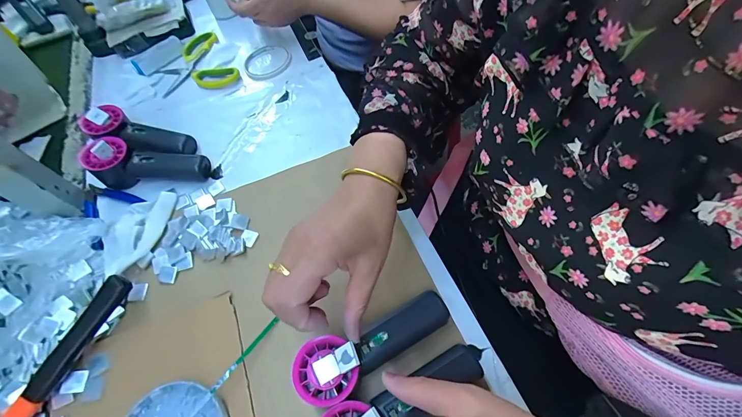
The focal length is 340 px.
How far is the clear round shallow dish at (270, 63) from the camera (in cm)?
60.6
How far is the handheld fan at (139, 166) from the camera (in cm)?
47.4
